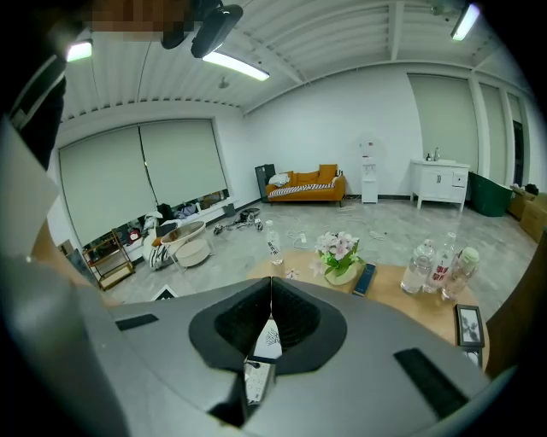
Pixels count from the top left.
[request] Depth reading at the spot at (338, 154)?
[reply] approximately 7.8 ft
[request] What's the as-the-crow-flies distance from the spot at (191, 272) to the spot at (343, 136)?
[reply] approximately 11.2 ft
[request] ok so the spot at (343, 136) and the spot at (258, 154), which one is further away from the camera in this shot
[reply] the spot at (258, 154)
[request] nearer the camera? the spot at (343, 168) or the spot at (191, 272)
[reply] the spot at (191, 272)
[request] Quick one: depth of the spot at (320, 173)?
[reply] approximately 8.6 ft
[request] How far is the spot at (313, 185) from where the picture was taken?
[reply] approximately 8.4 ft
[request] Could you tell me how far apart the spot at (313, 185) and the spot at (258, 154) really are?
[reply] approximately 6.4 ft
